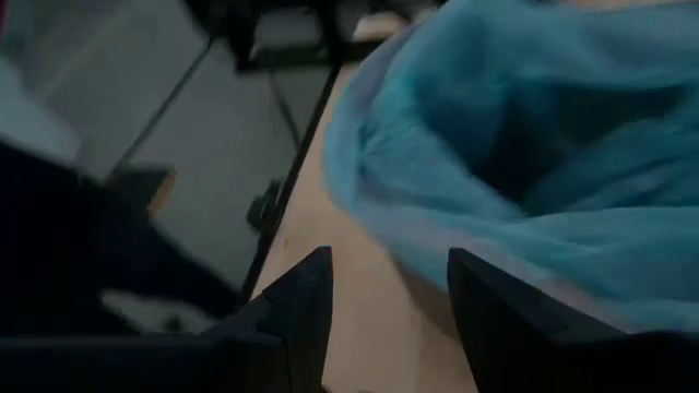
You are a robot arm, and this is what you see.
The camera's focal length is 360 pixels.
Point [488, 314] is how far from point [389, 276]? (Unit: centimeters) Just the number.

45.3

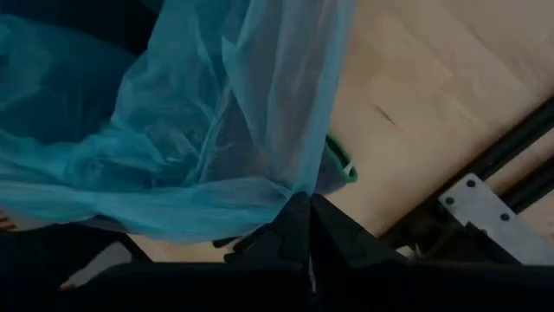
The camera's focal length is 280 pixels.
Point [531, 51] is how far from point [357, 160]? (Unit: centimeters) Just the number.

24.2

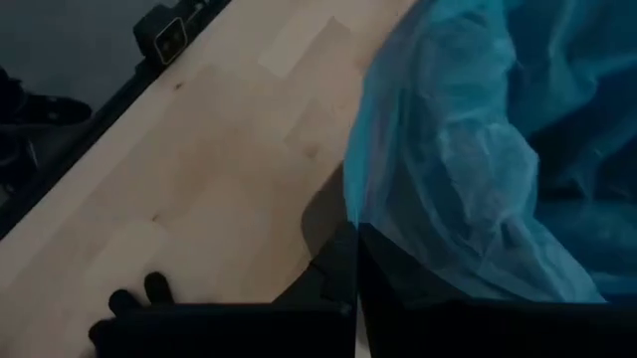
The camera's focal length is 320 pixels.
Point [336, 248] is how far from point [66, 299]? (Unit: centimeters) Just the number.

37.4

